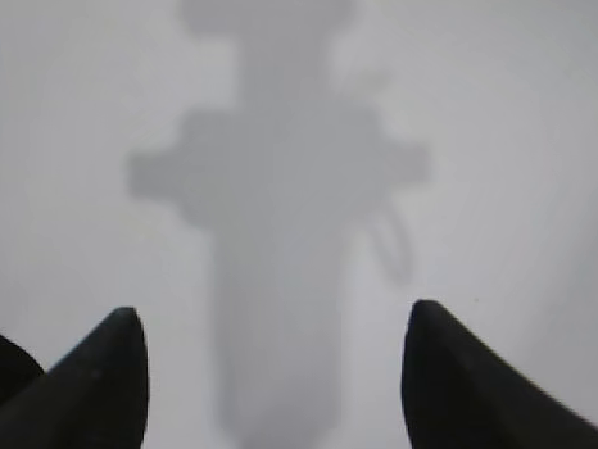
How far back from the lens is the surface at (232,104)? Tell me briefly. It's 318mm away.
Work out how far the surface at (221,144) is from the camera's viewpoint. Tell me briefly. 316mm or so.
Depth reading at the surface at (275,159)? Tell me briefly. Roughly 320mm.
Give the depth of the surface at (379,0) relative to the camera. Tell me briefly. Close to 330mm.
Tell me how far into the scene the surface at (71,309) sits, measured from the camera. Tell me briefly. The depth is 304mm.
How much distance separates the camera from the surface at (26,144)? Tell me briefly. Approximately 303mm.
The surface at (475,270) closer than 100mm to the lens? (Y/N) N
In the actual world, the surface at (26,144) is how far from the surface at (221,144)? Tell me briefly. About 94mm, straight-line.
